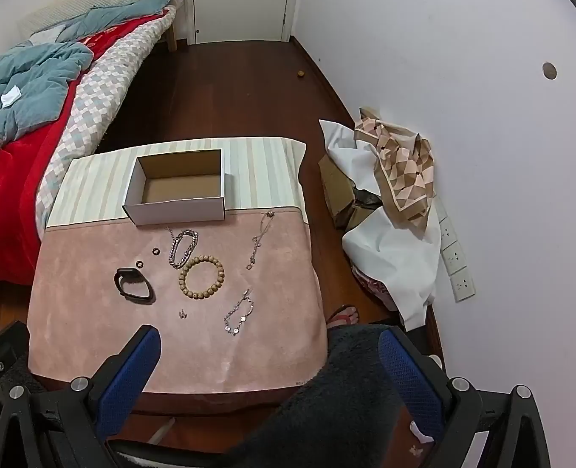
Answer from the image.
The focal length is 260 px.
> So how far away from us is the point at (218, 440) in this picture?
around 61.1 centimeters
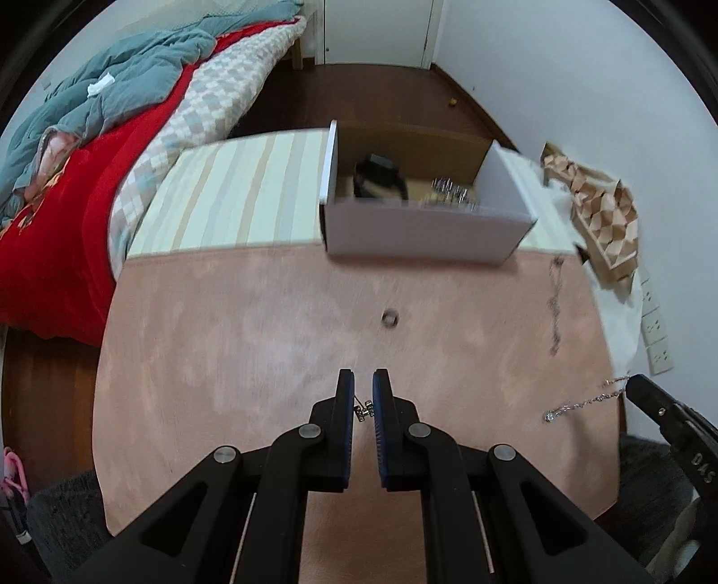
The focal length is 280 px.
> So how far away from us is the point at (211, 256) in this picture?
around 24.2 centimeters
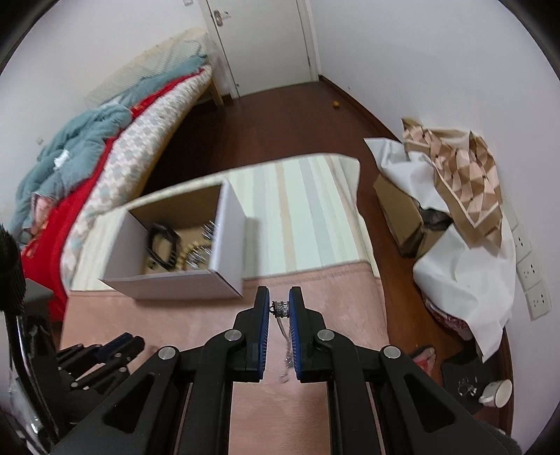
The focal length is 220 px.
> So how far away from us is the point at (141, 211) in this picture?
around 27.6 centimeters
